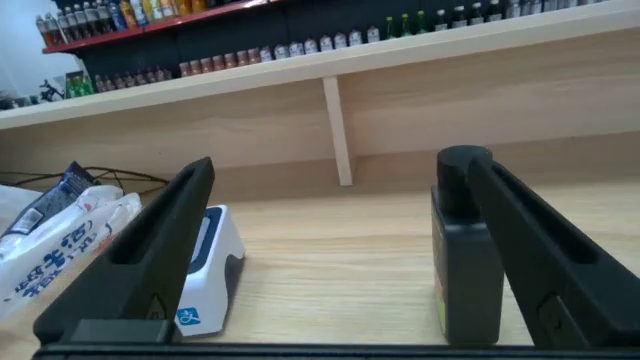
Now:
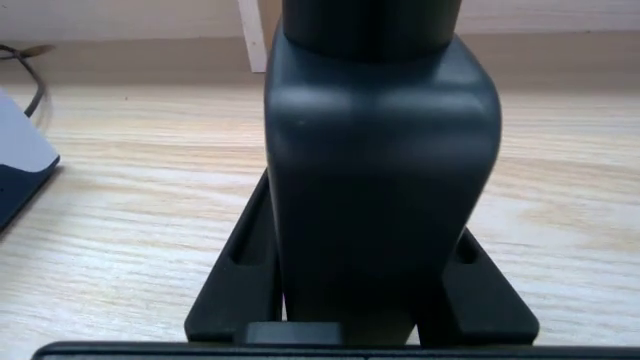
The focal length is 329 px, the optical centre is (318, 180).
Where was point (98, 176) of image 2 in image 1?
[271, 260]
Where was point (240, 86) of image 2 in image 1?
[337, 197]
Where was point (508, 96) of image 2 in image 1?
hidden
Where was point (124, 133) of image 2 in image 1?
[273, 233]
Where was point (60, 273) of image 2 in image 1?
[277, 313]
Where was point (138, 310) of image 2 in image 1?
[332, 328]
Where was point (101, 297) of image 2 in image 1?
[307, 323]
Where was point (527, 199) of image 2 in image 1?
hidden
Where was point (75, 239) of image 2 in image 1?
[277, 295]
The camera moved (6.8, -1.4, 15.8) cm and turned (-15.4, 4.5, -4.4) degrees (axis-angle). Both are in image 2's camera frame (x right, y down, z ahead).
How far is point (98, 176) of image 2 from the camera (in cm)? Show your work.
Match in image 1: (271, 260)
Lens distortion: small
With the camera's turn undone = (271, 260) rotated by (15.4, -4.5, 4.4) degrees = (243, 166)
Shift in x = 243 - 98 = 145 px
Pixels from centre = 243 - 318 = -75 px
Depth = (focal length · move right - pixels from centre · move ahead) / shift = (329 · 6.8 - (-75) · 15.8) / 145 = (2237.2 - (-1185)) / 145 = 3422.2 / 145 = 23.6 cm
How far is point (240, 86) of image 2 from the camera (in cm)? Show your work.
Match in image 1: (337, 197)
Lens distortion: small
With the camera's turn undone = (337, 197) rotated by (15.4, -4.5, 4.4) degrees = (313, 108)
Shift in x = 313 - 240 = 73 px
Pixels from centre = 313 - 318 = -5 px
Depth = (focal length · move right - pixels from centre · move ahead) / shift = (329 · 6.8 - (-5) · 15.8) / 73 = (2237.2 - (-79)) / 73 = 2316.2 / 73 = 31.7 cm
